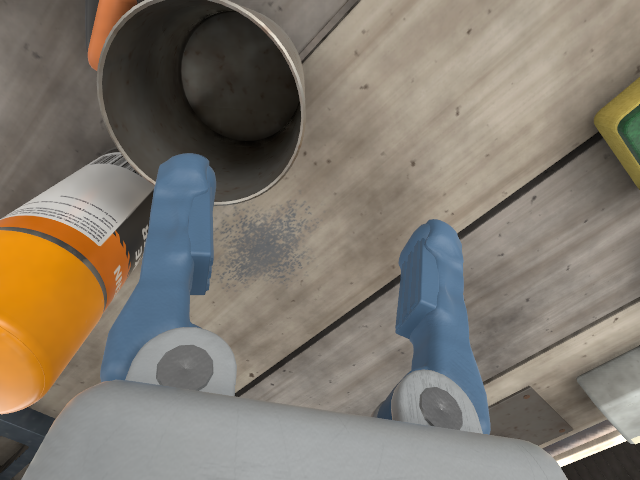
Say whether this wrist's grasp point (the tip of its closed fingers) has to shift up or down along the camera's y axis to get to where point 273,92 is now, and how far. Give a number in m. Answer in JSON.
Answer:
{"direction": "up", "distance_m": 0.094}

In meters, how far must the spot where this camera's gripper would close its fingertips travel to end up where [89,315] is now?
0.119

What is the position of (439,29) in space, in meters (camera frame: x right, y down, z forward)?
(0.079, -0.139, 0.234)

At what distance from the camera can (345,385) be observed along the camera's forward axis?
16.40 inches

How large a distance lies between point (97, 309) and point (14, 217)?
5.6 cm

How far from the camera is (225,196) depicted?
177mm

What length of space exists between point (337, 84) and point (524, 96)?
0.138 metres

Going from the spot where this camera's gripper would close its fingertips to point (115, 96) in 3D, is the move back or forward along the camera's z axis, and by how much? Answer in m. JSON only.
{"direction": "forward", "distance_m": 0.033}

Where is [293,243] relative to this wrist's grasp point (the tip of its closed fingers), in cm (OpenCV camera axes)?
(-2.2, 1.2, 19.0)

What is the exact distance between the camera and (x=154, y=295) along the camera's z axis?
0.238 ft

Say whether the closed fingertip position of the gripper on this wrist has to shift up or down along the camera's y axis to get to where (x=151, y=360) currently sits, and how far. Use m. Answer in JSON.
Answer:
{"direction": "down", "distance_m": 0.030}

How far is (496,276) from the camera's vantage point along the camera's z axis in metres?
0.343

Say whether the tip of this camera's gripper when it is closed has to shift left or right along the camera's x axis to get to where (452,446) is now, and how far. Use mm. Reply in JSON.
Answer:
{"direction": "right", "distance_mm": 20}

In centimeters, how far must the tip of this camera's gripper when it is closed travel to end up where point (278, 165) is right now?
7.0

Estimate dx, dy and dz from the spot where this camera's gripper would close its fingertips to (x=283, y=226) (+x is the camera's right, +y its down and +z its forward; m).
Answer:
(-0.030, -0.003, 0.181)

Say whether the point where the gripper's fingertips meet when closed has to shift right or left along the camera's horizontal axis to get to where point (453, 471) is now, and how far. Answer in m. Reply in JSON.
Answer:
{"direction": "right", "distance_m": 0.019}

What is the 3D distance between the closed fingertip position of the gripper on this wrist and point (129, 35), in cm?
11.0

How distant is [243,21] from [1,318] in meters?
0.205

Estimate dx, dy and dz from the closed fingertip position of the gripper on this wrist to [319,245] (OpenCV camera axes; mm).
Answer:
(1, 14, 193)

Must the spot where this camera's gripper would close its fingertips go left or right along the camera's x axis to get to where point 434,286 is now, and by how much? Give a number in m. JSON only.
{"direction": "right", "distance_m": 0.034}
